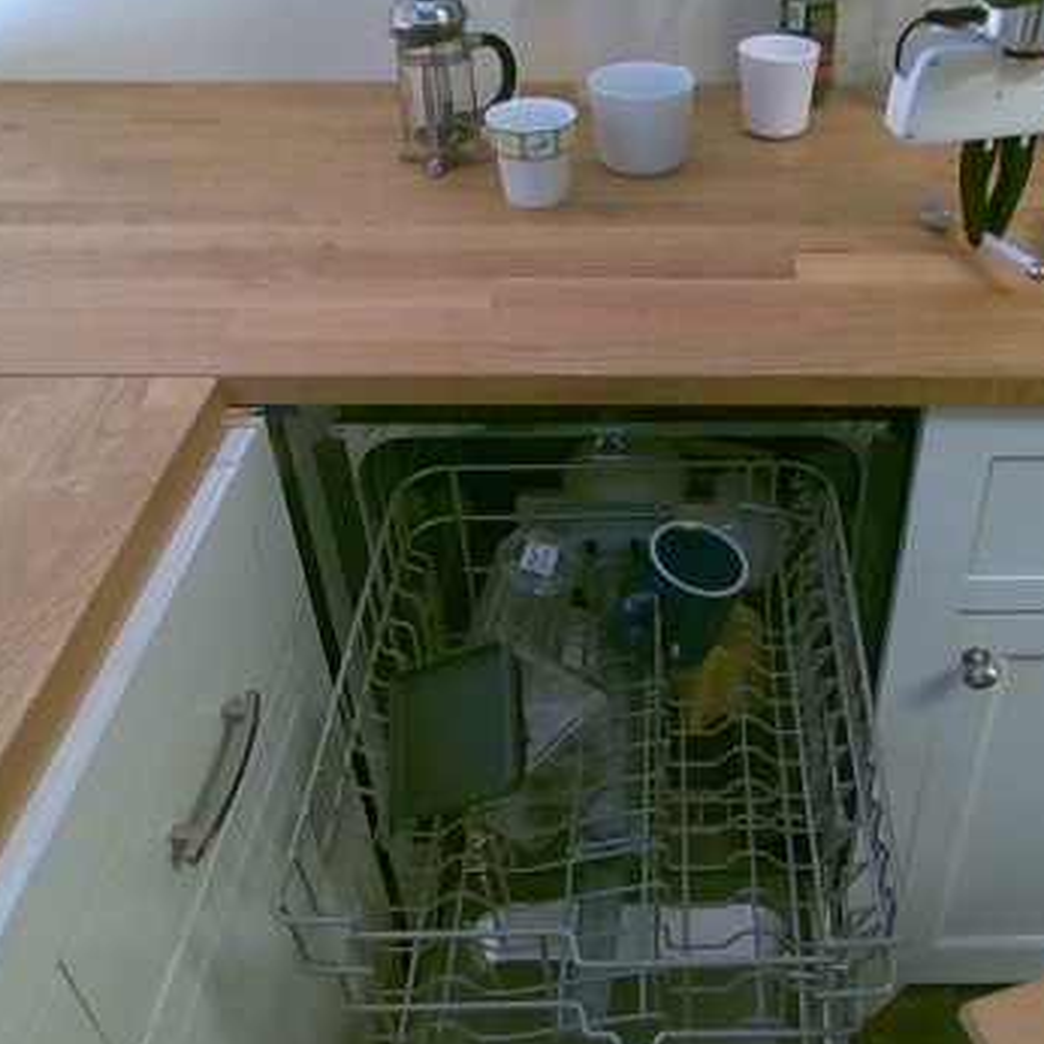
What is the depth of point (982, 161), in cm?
94.0
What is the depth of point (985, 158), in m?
0.94
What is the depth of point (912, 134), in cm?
90.1
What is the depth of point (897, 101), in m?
0.90
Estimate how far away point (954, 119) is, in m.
0.90
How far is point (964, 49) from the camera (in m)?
0.87
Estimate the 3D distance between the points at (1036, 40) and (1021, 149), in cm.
10.3
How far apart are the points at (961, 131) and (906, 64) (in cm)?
6.9
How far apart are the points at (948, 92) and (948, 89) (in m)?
0.003
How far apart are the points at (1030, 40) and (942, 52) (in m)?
0.06
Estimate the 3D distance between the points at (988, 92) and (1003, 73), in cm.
1.7
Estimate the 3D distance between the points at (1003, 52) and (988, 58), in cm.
1.2
